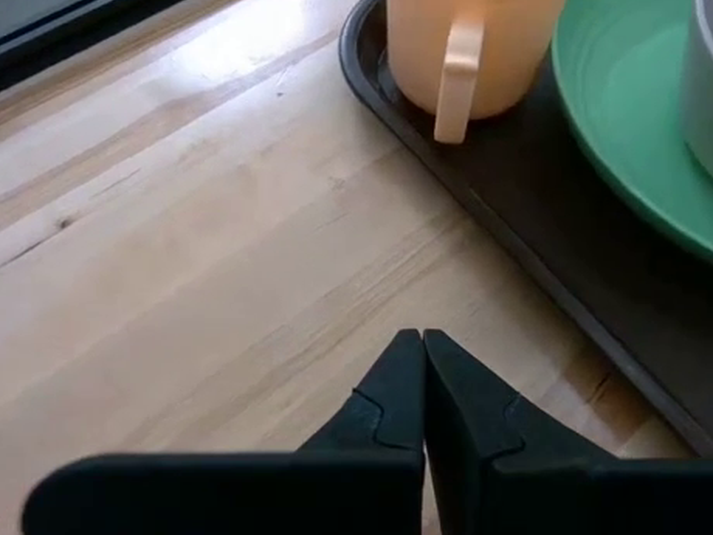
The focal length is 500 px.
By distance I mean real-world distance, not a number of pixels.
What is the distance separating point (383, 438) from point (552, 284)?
17.9 cm

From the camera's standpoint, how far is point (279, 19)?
32.7 centimetres

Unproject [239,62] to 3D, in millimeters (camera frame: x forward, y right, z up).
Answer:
(311, -71, 125)

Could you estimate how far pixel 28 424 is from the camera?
22.0cm

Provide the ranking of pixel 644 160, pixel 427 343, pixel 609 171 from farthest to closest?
pixel 644 160, pixel 609 171, pixel 427 343

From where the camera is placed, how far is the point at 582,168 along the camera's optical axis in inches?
10.32

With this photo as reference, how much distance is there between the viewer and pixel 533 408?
69 millimetres

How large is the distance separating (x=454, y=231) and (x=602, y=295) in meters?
0.08

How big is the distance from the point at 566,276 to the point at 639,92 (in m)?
0.13

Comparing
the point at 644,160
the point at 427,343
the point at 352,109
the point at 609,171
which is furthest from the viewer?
the point at 352,109

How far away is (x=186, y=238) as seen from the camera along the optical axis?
0.26 meters

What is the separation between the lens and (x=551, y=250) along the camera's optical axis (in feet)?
0.79

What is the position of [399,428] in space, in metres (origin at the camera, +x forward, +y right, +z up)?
(0.063, 0.006, -0.020)

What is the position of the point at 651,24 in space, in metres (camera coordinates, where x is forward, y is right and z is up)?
(0.290, 0.177, 0.146)

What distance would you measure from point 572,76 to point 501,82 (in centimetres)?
4.9

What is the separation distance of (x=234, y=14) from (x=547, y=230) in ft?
0.80

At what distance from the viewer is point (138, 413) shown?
0.722ft

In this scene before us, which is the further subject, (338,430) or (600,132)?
(600,132)

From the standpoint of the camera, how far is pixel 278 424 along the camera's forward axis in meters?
0.21

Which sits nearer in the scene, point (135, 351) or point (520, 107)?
point (135, 351)

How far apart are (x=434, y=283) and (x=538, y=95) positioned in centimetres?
13.3

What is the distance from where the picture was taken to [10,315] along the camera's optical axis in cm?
24.3
